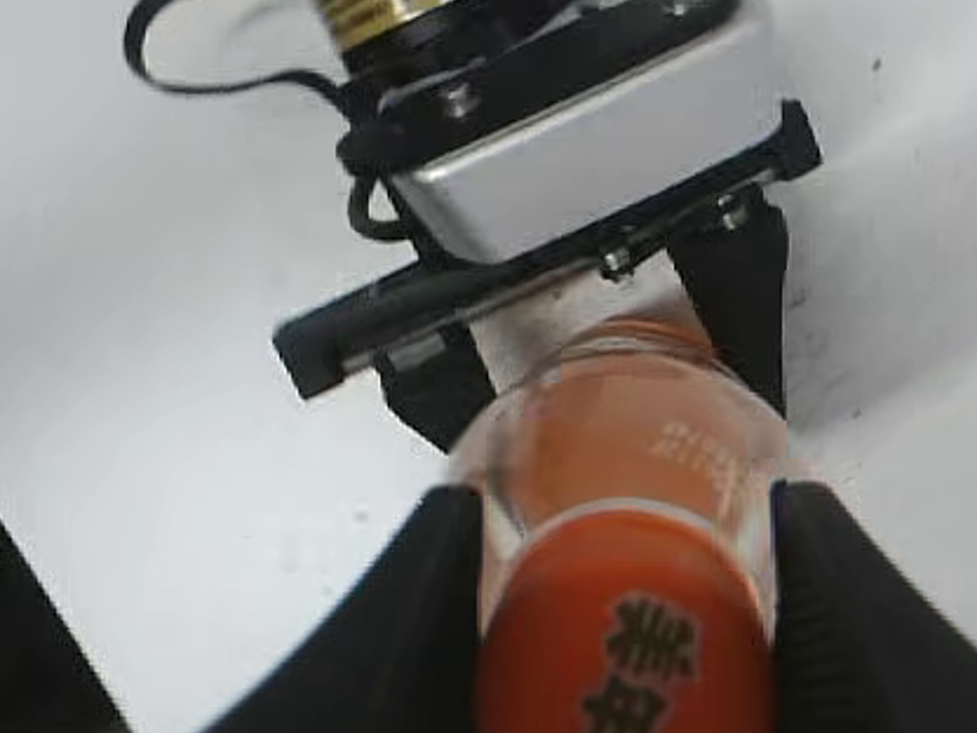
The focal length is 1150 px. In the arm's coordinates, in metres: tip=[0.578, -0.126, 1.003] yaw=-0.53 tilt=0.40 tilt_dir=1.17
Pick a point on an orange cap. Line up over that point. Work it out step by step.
Orange cap: at (625, 677)
Going straight down, the gripper lands at: (630, 581)
Gap right in the image ≈ 0.001 m
Gap up in the image ≈ -0.003 m
Image right, in the arm's axes = (cos(yaw), sin(yaw)) = (cos(-0.53), sin(-0.53)) = (0.863, -0.506)
Image up, in the arm's axes = (-sin(yaw), cos(yaw)) = (0.506, 0.863)
Move = gap right × image right + gap up × image up = 0.001 × (0.863, -0.506) + (-0.003) × (0.506, 0.863) = (-0.001, -0.003) m
Goal = tip + move = (0.578, -0.126) + (-0.001, -0.003) = (0.577, -0.129) m
Distance to move = √((-0.001)² + (-0.003)²) = 0.003 m
Lined up to begin with (within 0.02 m)? 0.003 < 0.02, so yes
